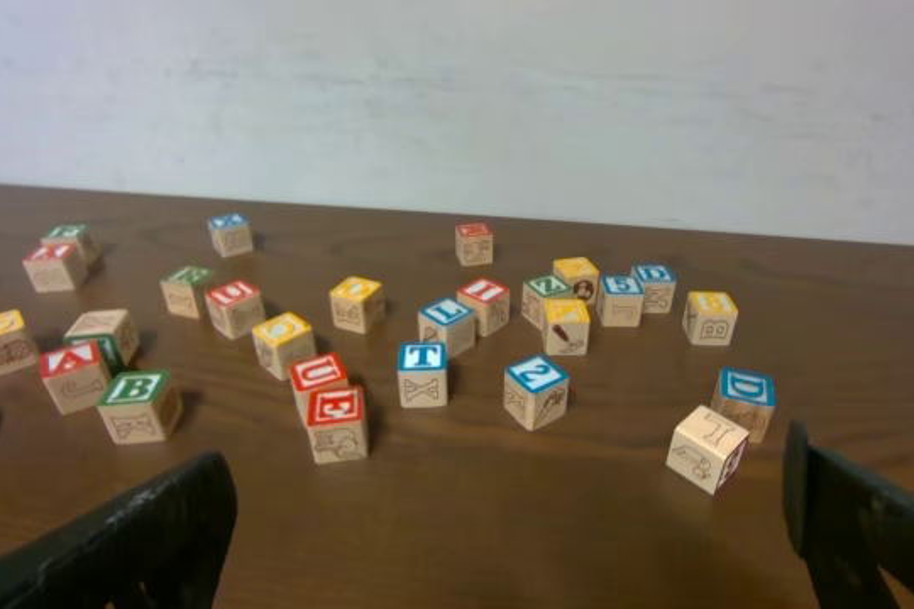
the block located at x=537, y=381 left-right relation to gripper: Right
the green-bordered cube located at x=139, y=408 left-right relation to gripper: Left
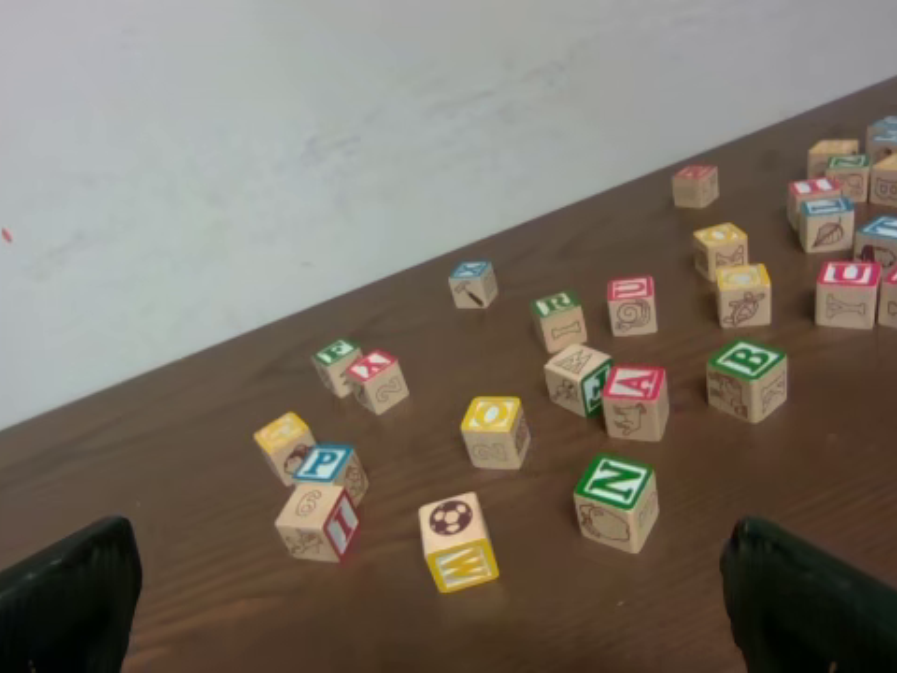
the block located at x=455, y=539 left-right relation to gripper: Right
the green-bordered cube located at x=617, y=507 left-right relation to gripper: Right
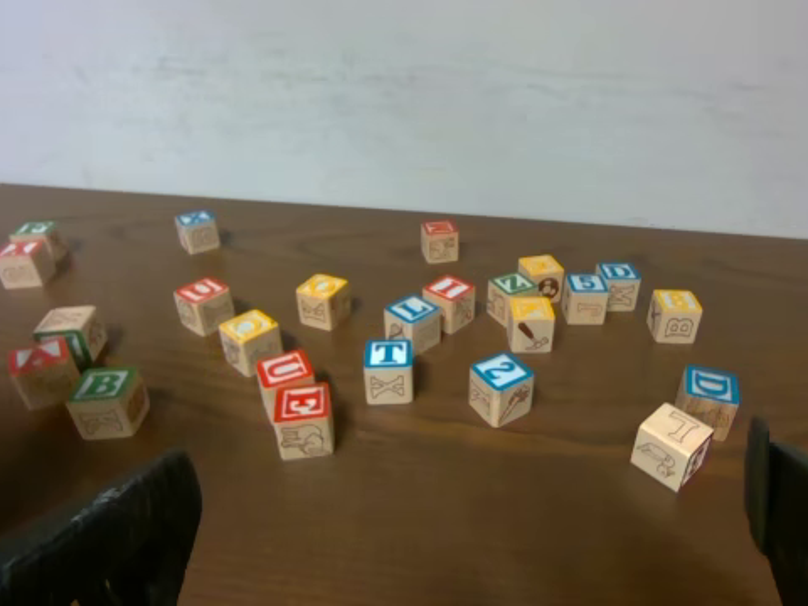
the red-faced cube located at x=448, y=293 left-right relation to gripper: Left
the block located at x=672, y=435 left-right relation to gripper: Right
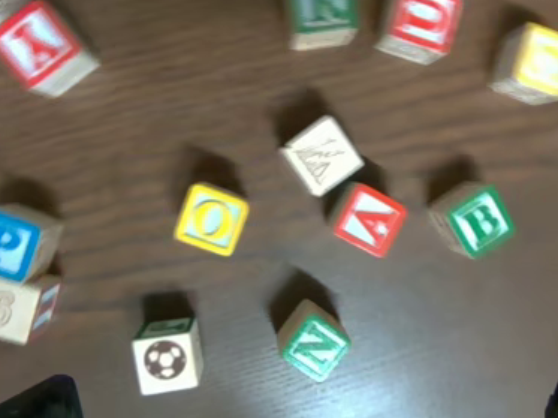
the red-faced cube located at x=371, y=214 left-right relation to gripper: Right
